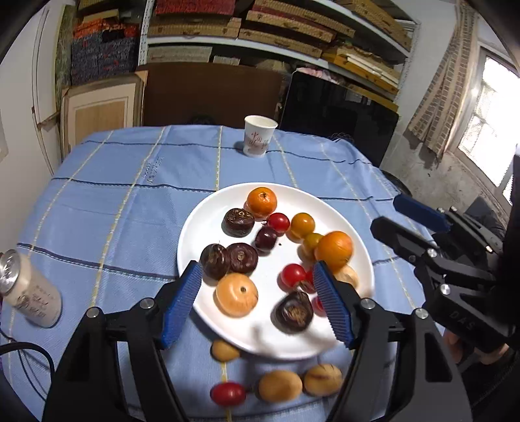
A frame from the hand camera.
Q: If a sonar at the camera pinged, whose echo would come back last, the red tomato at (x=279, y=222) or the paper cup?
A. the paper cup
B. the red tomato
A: A. the paper cup
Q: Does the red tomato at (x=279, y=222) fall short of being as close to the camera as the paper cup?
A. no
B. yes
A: A. no
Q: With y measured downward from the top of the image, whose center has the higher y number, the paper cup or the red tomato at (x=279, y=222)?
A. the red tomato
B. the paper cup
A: A. the red tomato
